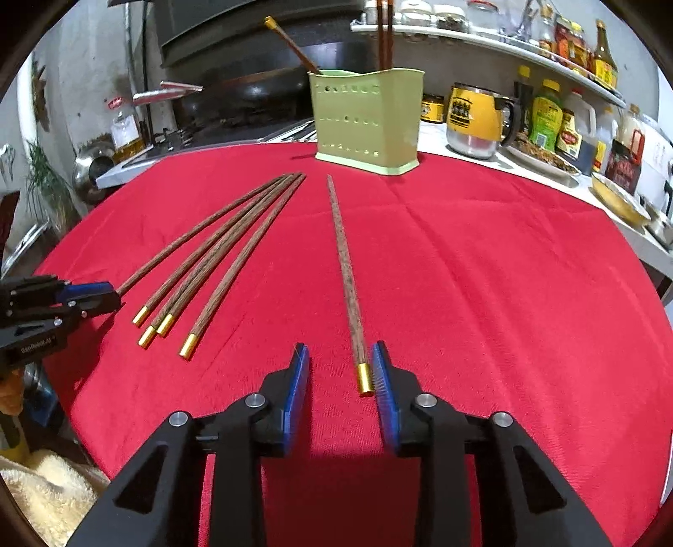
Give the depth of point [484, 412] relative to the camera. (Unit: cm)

10

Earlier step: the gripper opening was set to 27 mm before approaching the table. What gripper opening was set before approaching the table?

27 mm

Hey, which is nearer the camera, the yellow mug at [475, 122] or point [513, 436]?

point [513, 436]

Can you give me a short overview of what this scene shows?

A round table covered in red cloth stands in a kitchen, with several brown chopsticks with gold-coloured tips lying on it and a green container at the back. Your black gripper jaws with blue pads reach in from the bottom, and another gripper is partly visible on the left. Behind the table are a counter and a shelf crowded with bottles and jars.

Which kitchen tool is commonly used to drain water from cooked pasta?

A colander

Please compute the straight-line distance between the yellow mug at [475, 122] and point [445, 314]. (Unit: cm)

37

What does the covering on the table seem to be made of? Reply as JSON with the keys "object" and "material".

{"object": "table covering", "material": "fabric"}

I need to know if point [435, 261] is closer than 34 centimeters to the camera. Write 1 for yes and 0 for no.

1

